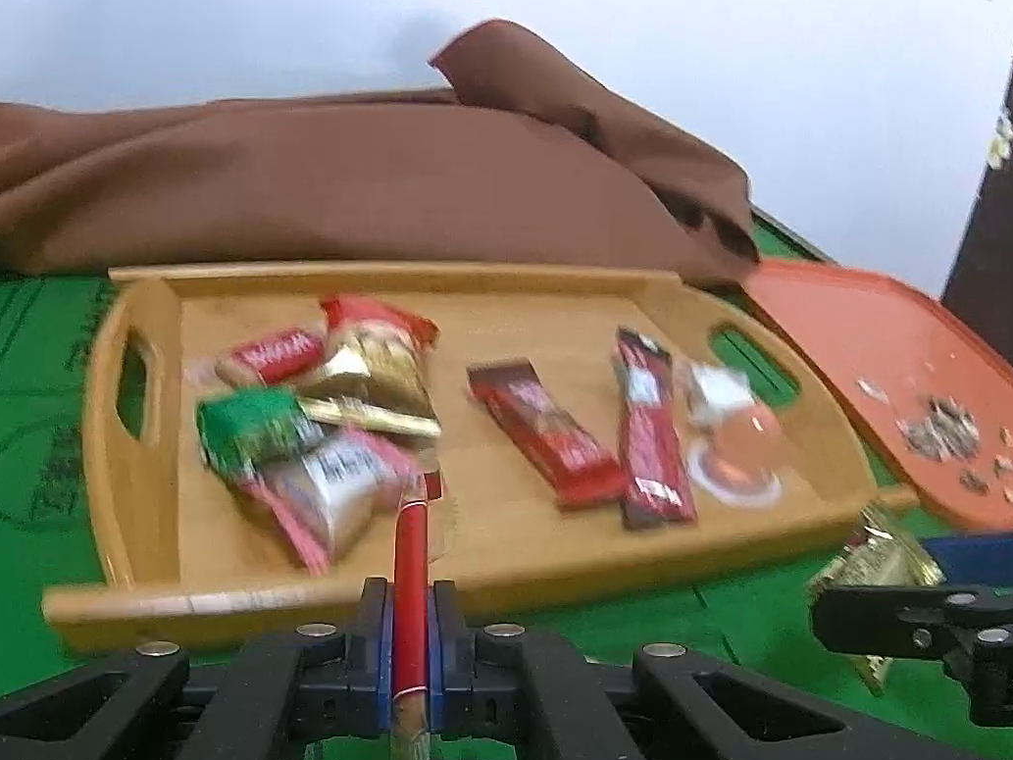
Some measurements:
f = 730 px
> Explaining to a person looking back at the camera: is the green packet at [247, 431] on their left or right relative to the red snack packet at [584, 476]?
right
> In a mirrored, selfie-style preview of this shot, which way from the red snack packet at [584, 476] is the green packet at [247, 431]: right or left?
right
